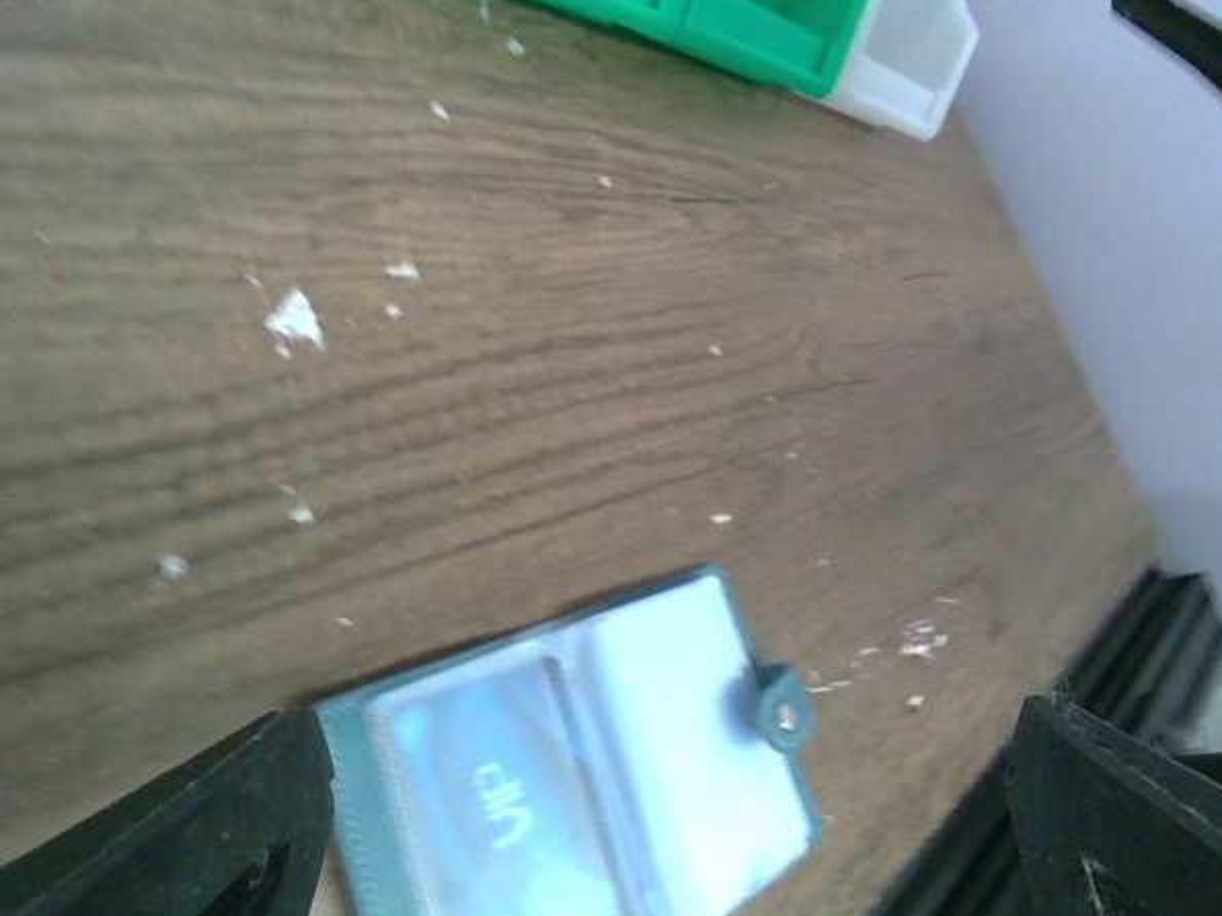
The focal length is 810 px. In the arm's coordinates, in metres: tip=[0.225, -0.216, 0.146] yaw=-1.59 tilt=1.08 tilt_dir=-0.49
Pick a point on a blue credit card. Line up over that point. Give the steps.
Blue credit card: at (489, 781)
Going straight down, the gripper lands at: (294, 813)
Gap right in the picture ≈ 0.046 m
Gap up in the picture ≈ 0.009 m
Picture right, in the arm's axes = (cos(yaw), sin(yaw)) = (cos(-1.59), sin(-1.59)) = (-0.019, -1.000)
Picture up, in the arm's axes = (-sin(yaw), cos(yaw)) = (1.000, -0.019)
Move = gap right × picture right + gap up × picture up = 0.046 × (-0.019, -1.000) + 0.009 × (1.000, -0.019) = (0.008, -0.046) m
New position = tip + move = (0.225, -0.216) + (0.008, -0.046) = (0.233, -0.262) m
Distance to move = √(0.008² + (-0.046)²) = 0.047 m
Lined up to begin with (within 0.02 m)? 0.047 ≥ 0.02, so no
